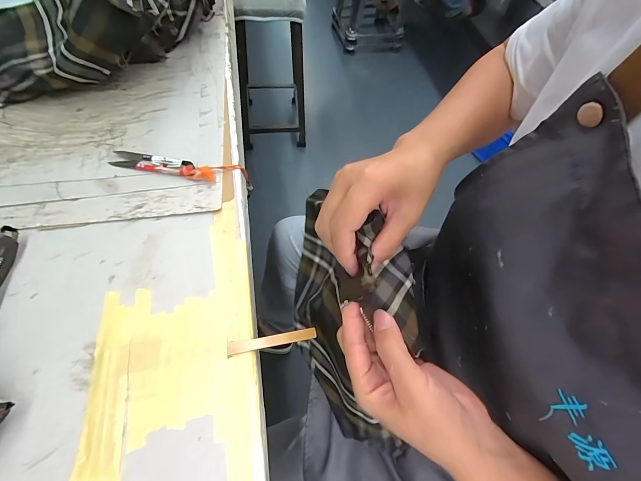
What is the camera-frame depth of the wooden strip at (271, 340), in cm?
28.5
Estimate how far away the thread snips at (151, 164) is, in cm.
38.0
